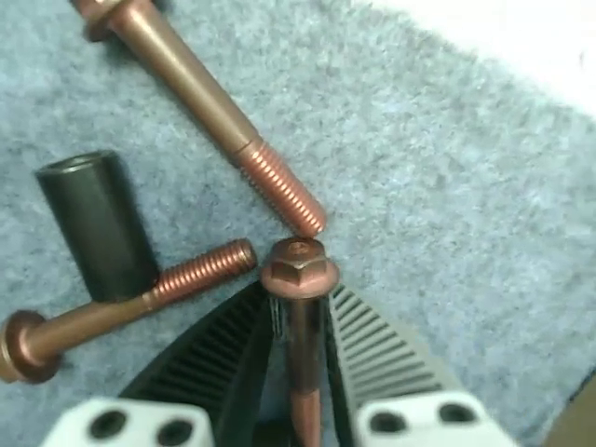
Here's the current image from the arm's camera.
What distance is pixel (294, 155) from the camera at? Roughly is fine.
I'd say 11 cm.
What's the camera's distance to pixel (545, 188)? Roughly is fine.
It's roughly 12 cm from the lens.
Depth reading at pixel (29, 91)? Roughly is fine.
Depth: 10 cm.
